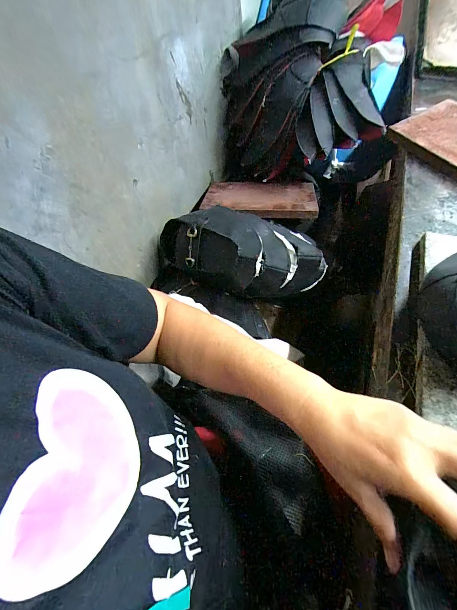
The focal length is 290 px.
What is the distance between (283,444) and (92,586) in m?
0.25

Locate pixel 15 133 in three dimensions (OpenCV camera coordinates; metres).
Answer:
(-0.248, -0.202, 0.367)

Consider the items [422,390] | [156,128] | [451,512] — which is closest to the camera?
[451,512]

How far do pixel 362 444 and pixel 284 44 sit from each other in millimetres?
770

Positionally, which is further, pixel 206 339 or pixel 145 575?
pixel 206 339

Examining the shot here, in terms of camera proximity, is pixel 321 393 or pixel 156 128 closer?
pixel 321 393

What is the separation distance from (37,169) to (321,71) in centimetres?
62.8

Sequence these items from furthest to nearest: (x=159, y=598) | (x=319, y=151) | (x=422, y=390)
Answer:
(x=319, y=151)
(x=422, y=390)
(x=159, y=598)

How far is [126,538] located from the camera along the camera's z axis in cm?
20.4

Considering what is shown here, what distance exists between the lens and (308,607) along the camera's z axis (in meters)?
0.30

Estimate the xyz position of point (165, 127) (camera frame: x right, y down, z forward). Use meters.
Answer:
(-0.121, -0.357, 0.595)

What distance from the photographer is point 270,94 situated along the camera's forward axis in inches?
25.80

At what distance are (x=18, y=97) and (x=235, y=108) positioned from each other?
0.55m

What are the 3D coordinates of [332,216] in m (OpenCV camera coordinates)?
(0.350, -0.292, 0.921)

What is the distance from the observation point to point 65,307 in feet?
0.76

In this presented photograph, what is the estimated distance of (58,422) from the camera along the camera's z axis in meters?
0.20

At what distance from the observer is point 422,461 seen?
0.18 m

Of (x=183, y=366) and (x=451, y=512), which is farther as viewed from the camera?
(x=183, y=366)

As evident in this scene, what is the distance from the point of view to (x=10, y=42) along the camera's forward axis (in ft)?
1.13

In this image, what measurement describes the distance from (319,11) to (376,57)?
0.18 m

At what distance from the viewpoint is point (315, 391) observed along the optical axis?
24.1cm

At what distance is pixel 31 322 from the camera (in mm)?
208

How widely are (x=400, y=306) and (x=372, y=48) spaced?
24.39 inches
